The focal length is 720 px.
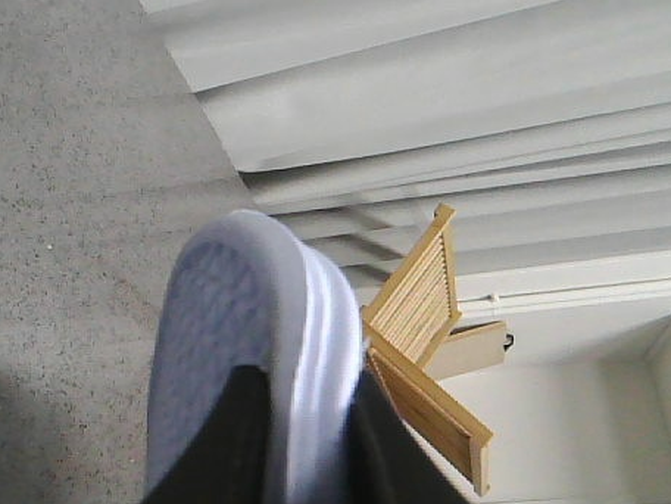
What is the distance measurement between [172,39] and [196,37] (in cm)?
2.4

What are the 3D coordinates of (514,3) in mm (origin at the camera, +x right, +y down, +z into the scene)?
(175, -243, 712)

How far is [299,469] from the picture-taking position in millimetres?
94

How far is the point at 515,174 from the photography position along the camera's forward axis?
1.044 metres

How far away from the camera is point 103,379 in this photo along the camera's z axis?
1.666ft

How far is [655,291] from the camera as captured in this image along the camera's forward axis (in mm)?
1398

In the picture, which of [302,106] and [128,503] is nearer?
[128,503]

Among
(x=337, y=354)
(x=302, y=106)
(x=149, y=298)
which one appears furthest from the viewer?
(x=302, y=106)

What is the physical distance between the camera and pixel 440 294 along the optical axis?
121.1 centimetres

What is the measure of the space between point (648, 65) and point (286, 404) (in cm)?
84.4

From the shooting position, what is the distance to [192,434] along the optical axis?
16.1cm

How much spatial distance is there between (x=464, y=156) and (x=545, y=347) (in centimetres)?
88.2

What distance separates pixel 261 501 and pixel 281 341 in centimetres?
2.2

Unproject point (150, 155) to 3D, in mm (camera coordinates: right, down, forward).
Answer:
(-166, -86, 640)

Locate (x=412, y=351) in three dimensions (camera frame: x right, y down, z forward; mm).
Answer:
(132, 169, 1259)

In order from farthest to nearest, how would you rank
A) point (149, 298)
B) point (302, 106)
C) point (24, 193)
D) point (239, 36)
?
point (302, 106) → point (239, 36) → point (149, 298) → point (24, 193)

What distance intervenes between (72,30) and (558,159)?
0.712 metres

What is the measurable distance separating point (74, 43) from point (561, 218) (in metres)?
0.857

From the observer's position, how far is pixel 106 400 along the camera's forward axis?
19.96 inches

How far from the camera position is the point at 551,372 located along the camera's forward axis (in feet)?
6.133

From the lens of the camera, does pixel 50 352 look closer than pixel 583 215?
Yes

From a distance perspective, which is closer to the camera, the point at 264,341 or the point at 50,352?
the point at 264,341

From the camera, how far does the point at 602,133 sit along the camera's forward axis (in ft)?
3.086
